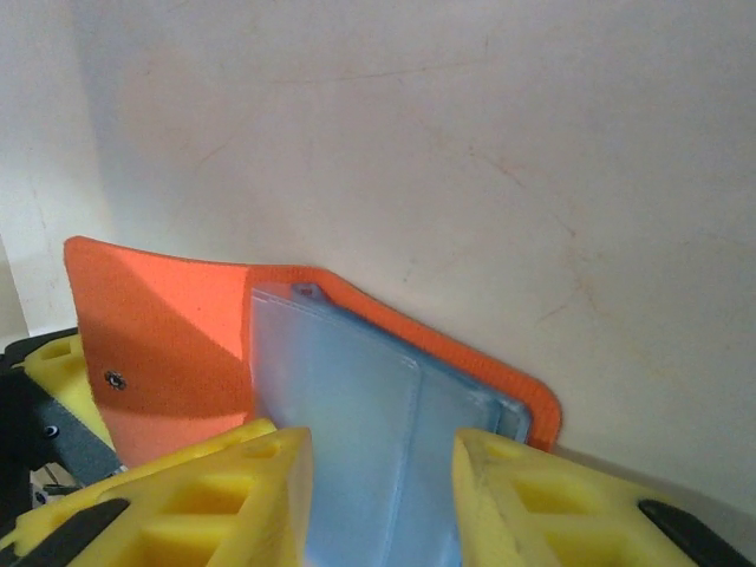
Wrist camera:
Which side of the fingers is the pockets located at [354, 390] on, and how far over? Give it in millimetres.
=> Best guess: 7 millimeters to the left.
